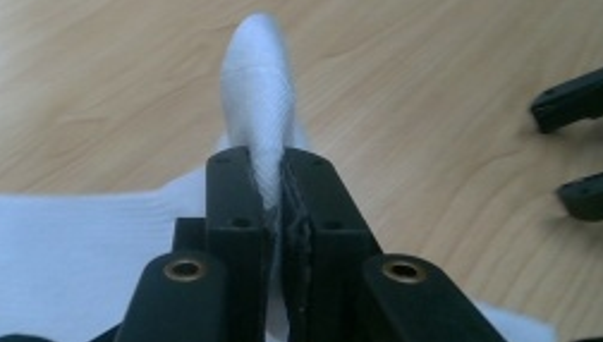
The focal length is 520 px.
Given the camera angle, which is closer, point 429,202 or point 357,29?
point 429,202

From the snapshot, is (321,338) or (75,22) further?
(75,22)

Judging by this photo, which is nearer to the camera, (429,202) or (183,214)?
(183,214)

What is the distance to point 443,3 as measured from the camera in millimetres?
347

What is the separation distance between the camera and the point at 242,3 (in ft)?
1.016

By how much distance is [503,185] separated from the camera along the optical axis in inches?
10.64

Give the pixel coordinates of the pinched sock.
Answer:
(257, 87)

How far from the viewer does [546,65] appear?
1.085ft

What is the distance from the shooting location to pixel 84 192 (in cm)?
21.6

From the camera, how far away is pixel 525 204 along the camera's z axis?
266 millimetres

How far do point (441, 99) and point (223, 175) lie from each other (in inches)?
8.54

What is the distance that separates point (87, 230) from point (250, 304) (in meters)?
0.146

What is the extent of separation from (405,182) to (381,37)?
0.103m

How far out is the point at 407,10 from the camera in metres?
0.336

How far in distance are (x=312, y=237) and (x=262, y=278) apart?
11mm

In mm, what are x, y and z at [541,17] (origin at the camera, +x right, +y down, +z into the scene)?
(149, -96, 358)

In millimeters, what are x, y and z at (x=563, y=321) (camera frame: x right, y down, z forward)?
(110, 65, 233)

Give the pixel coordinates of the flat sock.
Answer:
(34, 266)

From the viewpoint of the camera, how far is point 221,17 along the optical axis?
299 mm
